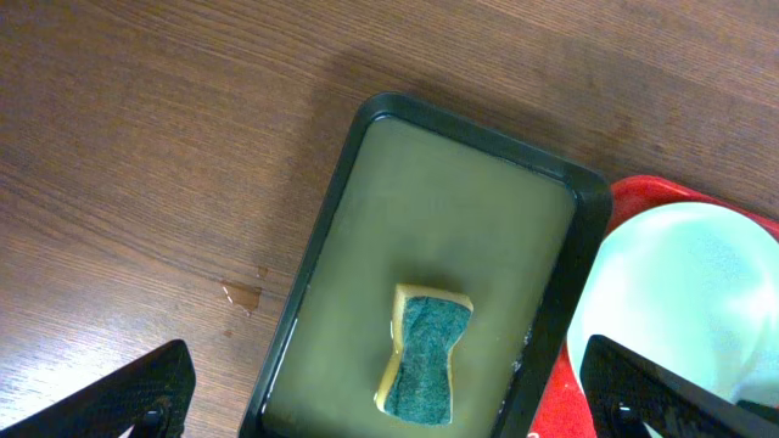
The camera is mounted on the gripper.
What distance along the pointing axis separates the jaws from the white plate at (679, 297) (centimeters)? Answer in JSON.
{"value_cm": 18.5}

Straight-line distance, gripper fingertips to the red tray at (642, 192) (centimeters)? Answer in JSON.
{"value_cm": 29.6}

What direction, left or right, puts the gripper in line with the white plate? Answer in JSON.
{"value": "right"}

How far should the hand move laterally to line up with the sponge (centimeters)? Answer in JSON. Positive means right.
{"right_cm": 2.9}

How far forward along the approach axis does the sponge sit relative to the gripper's fingertips (centimeters)? Answer in JSON.
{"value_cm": 15.0}

